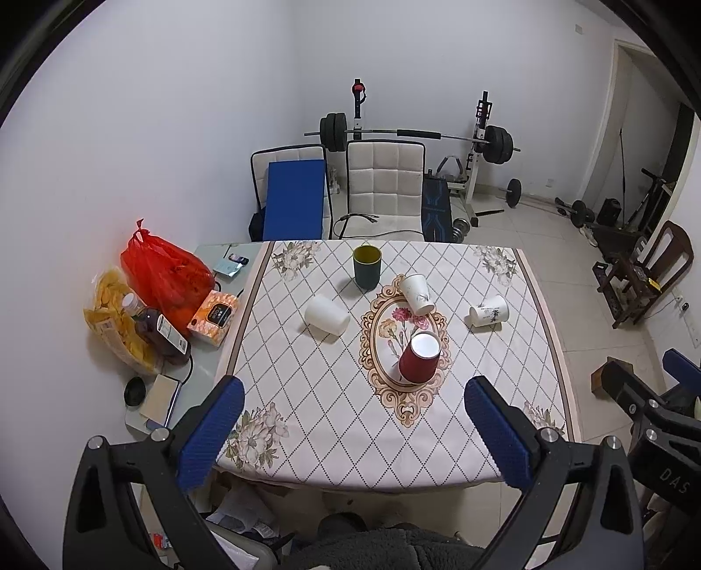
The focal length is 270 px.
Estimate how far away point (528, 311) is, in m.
0.674
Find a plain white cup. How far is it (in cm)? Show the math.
Pixel: (327, 313)
Edge pixels: (306, 306), (348, 324)
Size in the image = sqrt((348 - 306)^2 + (324 - 306)^2) = 46 px
Physical size: about 10.8 cm
Depth = focal length * physical size / size in the image = 270 * 10.8 / 46 = 63.4 cm
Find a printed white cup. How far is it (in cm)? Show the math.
Pixel: (418, 293)
Edge pixels: (408, 276), (427, 313)
Size in the image = sqrt((427 - 408)^2 + (313 - 276)^2) = 42 px
Physical size: about 10.8 cm
Depth = focal length * physical size / size in the image = 270 * 10.8 / 42 = 69.4 cm
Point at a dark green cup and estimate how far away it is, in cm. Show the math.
Pixel: (366, 267)
Edge pixels: (367, 244), (367, 291)
Size in the image = 291 - 244 = 47 px
Physical size: about 12.7 cm
Depth = focal length * physical size / size in the image = 270 * 12.7 / 47 = 73.0 cm
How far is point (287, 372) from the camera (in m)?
0.603
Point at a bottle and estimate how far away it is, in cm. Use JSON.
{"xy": [155, 328], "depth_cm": 50.1}
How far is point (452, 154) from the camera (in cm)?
215.3
